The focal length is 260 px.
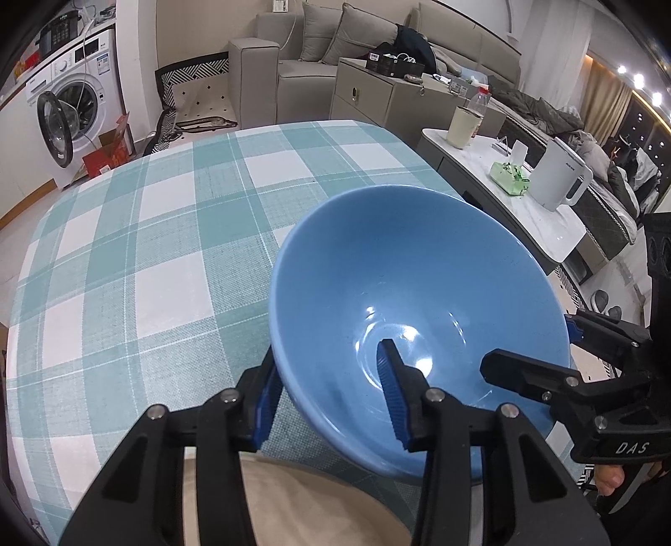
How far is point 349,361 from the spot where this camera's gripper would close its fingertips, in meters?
0.032

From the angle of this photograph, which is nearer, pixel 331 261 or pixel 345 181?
pixel 331 261

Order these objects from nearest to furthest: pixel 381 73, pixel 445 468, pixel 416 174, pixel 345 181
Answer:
pixel 445 468, pixel 345 181, pixel 416 174, pixel 381 73

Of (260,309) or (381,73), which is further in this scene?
(381,73)

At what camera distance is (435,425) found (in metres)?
0.066

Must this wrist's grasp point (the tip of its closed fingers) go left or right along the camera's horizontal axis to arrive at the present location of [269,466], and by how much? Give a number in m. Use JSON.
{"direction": "left", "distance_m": 0.035}

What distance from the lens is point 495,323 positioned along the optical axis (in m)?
0.156

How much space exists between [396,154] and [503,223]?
390 mm

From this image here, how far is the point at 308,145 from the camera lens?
1.172 feet

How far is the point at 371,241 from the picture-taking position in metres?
0.171

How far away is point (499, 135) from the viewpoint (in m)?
1.208

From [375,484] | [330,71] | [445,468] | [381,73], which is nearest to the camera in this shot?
[445,468]

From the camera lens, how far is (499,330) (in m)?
0.152

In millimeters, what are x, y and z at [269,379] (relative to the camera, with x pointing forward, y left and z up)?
(89, 24, -37)

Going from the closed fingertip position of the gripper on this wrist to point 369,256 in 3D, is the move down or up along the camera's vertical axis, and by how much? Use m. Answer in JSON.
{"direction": "up", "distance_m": 0.050}

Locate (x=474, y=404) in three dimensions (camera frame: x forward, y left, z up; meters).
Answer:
(0.135, -0.092, -0.081)

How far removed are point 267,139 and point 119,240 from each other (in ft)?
0.869

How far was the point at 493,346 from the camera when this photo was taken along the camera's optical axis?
0.499 ft

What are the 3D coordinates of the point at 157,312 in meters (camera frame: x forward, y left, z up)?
(0.186, 0.155, -0.029)

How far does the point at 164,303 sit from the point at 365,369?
177 millimetres

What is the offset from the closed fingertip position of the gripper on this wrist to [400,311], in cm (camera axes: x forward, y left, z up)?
(5.6, -5.0, 1.1)

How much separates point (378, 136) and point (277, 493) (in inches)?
20.04

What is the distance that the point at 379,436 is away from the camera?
11.8cm

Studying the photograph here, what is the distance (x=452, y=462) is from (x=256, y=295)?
0.191 m

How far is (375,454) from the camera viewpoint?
0.221 feet

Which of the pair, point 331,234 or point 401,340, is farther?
point 401,340

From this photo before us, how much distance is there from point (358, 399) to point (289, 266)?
0.286 ft
